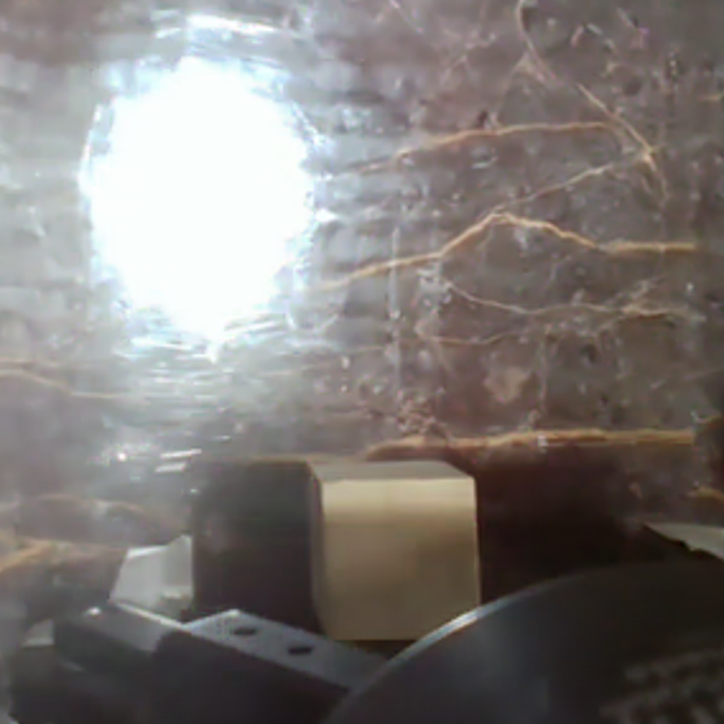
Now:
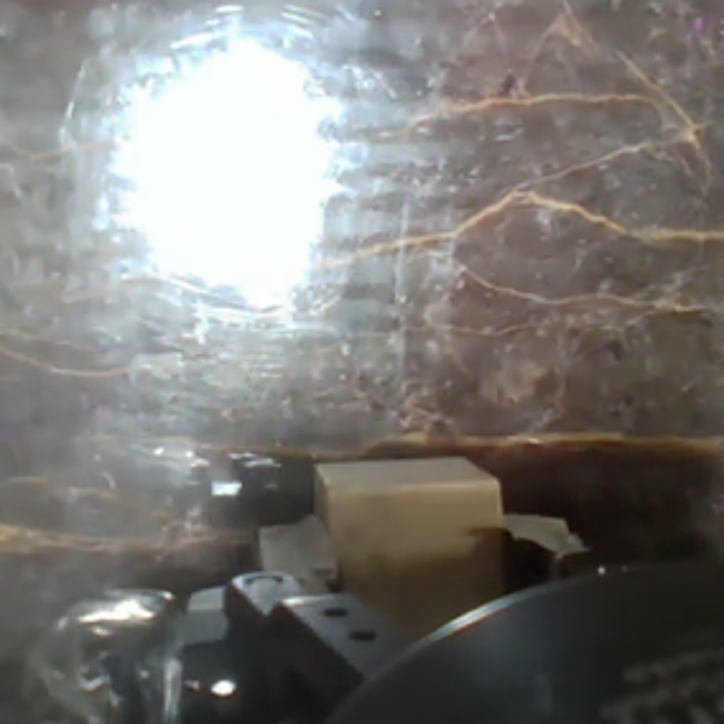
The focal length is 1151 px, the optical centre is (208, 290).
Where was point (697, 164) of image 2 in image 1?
[654, 182]
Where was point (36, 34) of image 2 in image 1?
[53, 88]
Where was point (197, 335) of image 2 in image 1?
[209, 355]
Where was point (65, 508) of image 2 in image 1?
[92, 521]
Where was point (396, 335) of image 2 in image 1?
[391, 347]
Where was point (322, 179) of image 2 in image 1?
[317, 209]
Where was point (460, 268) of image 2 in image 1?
[446, 285]
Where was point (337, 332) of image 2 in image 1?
[338, 347]
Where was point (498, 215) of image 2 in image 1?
[479, 235]
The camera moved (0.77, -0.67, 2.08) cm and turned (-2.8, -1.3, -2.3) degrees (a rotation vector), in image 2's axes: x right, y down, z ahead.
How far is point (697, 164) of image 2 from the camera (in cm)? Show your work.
Same point in image 1: (654, 182)
Lens distortion: small
Without the rotation = (654, 182) rotated by (2.8, 1.3, 2.3) degrees = (692, 143)
Disparity in y = 143 - 164 = -21 px
Pixels from centre = 143 - 290 = -147 px
Depth = (focal length × move down - pixels from centre × move ahead) / disparity = (1151 × (-0.67) - (-147) × 2.08) / (-21) = (-771.17 - (-305.76)) / (-21) = -465.41 / (-21) = 22.2 cm
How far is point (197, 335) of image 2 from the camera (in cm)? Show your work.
Same point in image 1: (209, 355)
Lens distortion: small
Without the rotation = (209, 355) rotated by (2.8, 1.3, 2.3) degrees = (234, 299)
Disparity in x = 234 - 197 = 37 px
Pixels from centre = 234 - 208 = 26 px
Depth = (focal length × move right - pixels from centre × move ahead) / disparity = (1151 × 0.77 - 26 × 2.08) / 37 = (886.27 - 54.08) / 37 = 832.19 / 37 = 22.5 cm
